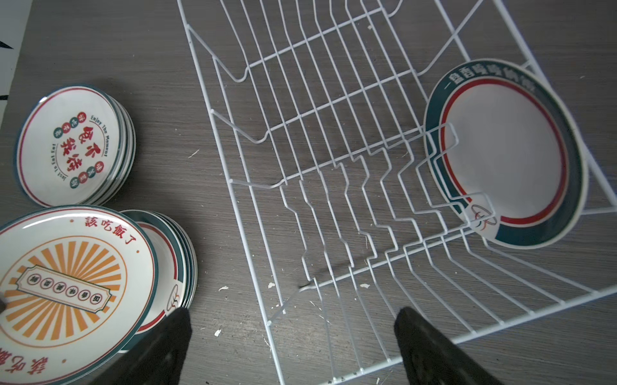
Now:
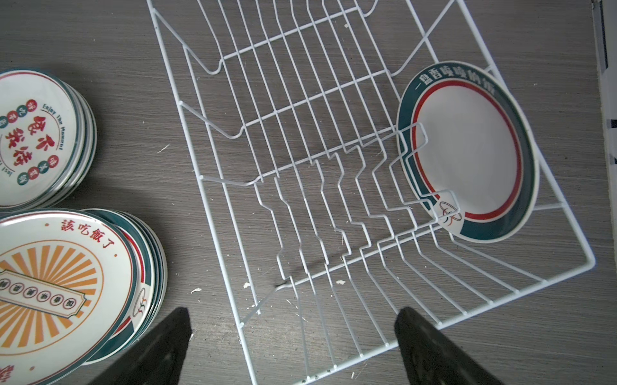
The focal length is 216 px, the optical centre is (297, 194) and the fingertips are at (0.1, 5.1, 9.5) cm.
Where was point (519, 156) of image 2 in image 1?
[563, 157]
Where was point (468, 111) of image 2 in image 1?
[503, 109]
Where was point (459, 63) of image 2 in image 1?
[494, 60]
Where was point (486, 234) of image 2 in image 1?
[525, 239]
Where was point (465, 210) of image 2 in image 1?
[501, 214]
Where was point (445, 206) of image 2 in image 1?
[478, 209]
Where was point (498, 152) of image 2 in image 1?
[540, 152]
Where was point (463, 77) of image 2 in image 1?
[498, 75]
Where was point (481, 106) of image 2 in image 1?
[519, 104]
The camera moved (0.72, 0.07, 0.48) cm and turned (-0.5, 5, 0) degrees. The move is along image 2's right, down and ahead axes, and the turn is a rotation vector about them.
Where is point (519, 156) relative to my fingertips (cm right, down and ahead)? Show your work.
Match in image 1: (563, 157)
Lens distortion: small
Corrected for the turn = (563, 157) rotated by (0.5, -5, 0) degrees = (520, 159)
Disparity in y = 159 − 156 = 3 px, too small to triangulate
Estimated depth ≈ 16.9 cm
Right of the camera ≈ 17.5 cm
Down from the camera ≈ -2.8 cm
From the fingertips = (right, down, depth) − fingertips = (17.5, -2.8, 16.9) − (0.1, 5.1, 9.5) = (17.4, -7.9, 7.4) cm
Between the fingers? no
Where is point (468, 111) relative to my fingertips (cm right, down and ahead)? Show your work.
Match in image 1: (503, 109)
Lens distortion: small
Corrected for the turn = (503, 109) rotated by (0.5, -5, 0) degrees = (470, 113)
Disparity in x = 470 − 468 = 2 px, too small to triangulate
Estimated depth ≈ 20.4 cm
Right of the camera ≈ 16.2 cm
Down from the camera ≈ -7.4 cm
From the fingertips = (right, down, depth) − fingertips = (16.2, -7.4, 20.4) − (0.1, 5.1, 9.5) = (16.1, -12.5, 10.9) cm
Between the fingers? no
